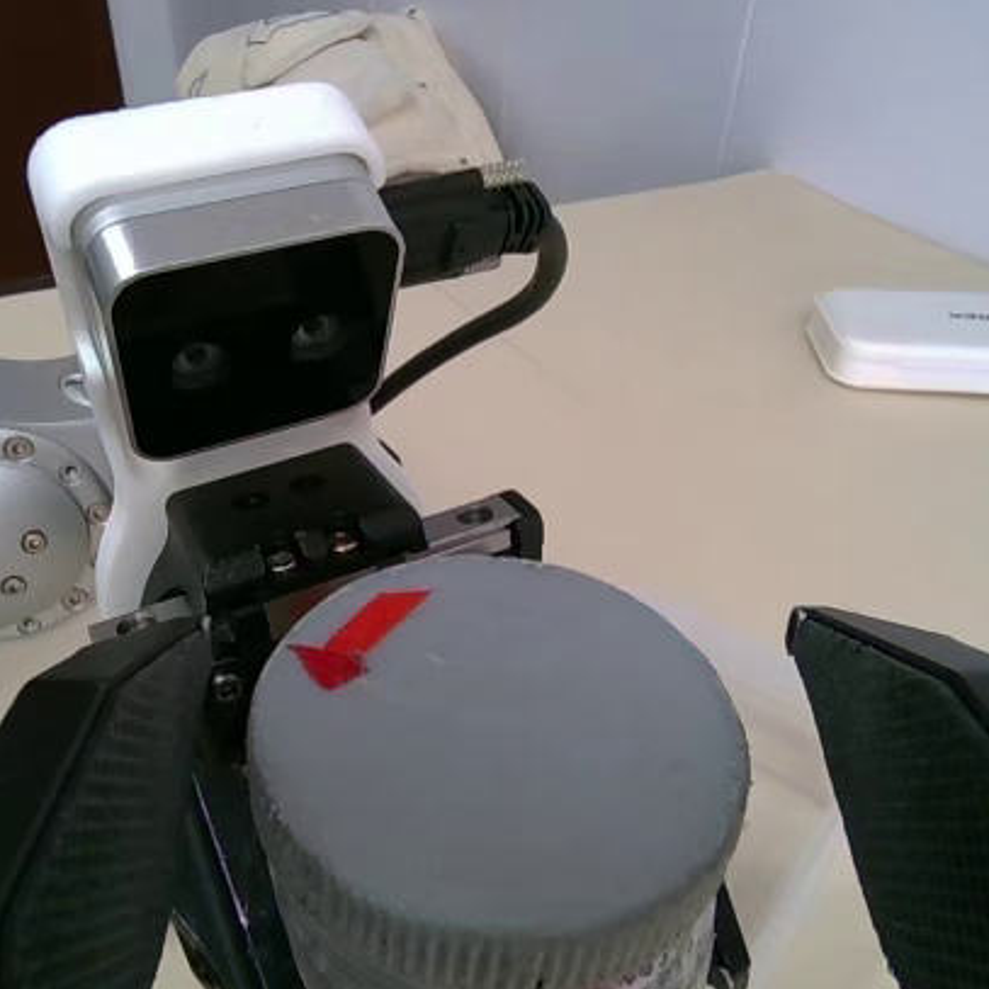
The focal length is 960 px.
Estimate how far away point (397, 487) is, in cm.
17.0
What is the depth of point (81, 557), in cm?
22.5
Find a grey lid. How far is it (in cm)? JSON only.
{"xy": [494, 737], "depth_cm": 8.5}
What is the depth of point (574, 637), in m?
0.095
